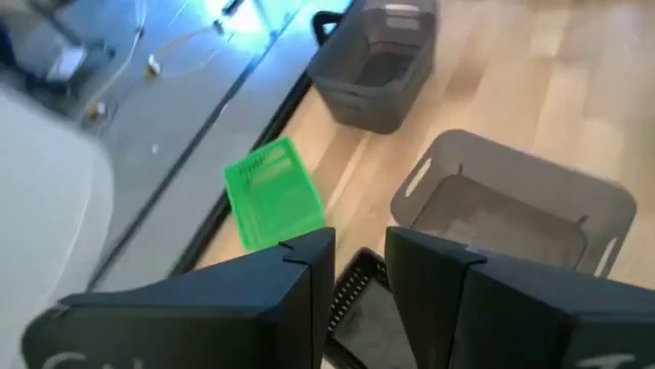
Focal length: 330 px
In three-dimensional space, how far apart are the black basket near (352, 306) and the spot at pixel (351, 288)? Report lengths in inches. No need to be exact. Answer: 1 inch
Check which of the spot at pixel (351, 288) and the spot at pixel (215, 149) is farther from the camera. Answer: the spot at pixel (215, 149)
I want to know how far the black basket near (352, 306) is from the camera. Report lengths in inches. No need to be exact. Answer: 15 inches
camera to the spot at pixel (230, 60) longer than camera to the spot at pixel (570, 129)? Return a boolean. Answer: true
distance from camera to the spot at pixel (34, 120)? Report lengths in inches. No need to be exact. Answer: 7 inches
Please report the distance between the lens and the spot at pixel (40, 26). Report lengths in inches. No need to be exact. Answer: 118 inches
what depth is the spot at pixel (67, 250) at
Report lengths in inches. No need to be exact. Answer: 6 inches
